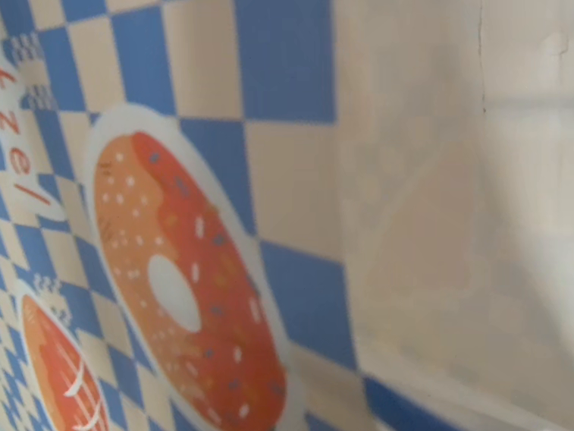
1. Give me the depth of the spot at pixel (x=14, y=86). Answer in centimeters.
9.0
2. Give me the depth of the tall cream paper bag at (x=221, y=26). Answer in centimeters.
5.2
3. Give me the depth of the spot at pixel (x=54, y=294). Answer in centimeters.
11.5
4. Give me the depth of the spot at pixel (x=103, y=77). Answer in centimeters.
6.9
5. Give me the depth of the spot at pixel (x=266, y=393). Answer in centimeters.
7.0
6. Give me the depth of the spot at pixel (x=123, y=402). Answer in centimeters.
11.1
